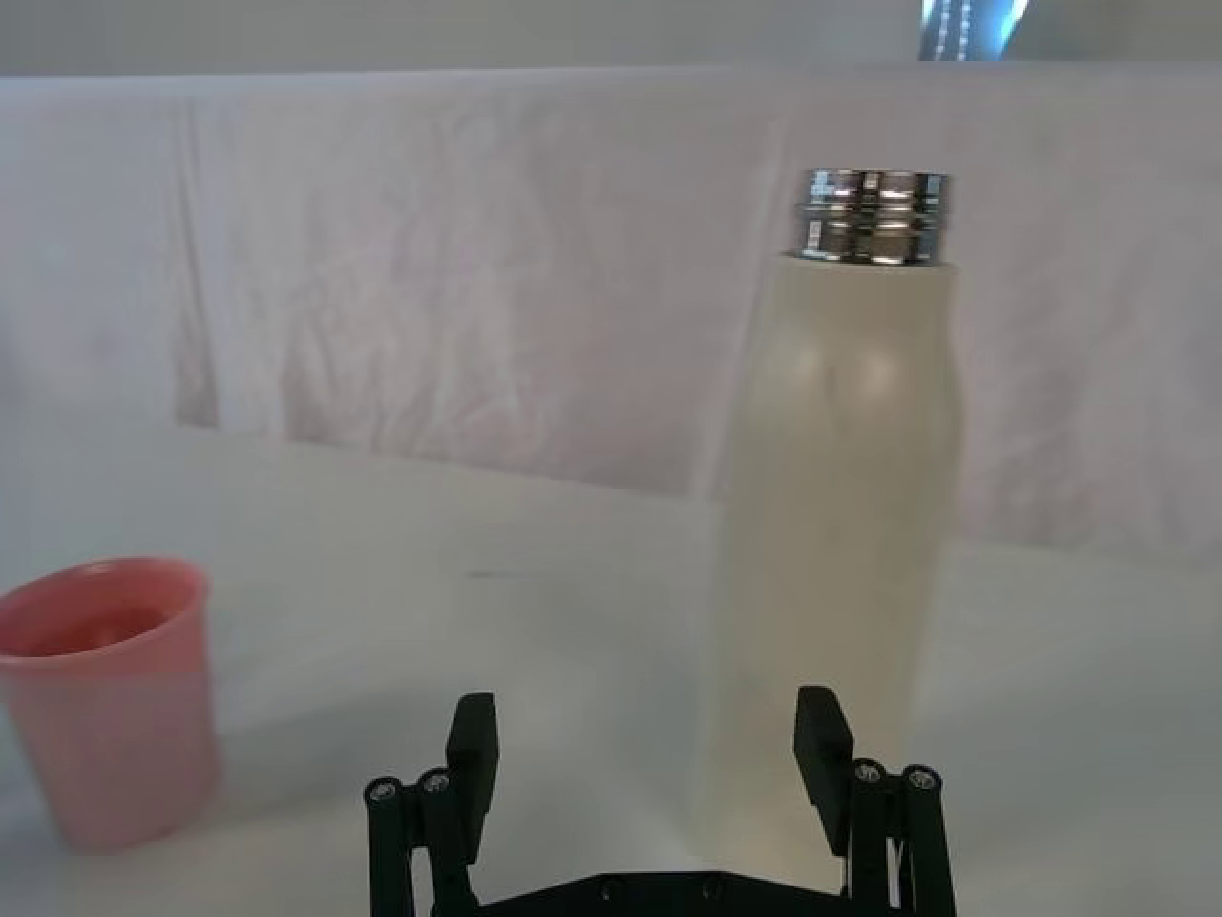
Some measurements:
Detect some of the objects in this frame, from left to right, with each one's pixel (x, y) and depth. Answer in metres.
pink plastic cup: [105, 681]; 0.232 m
cream bottle: [844, 444]; 0.193 m

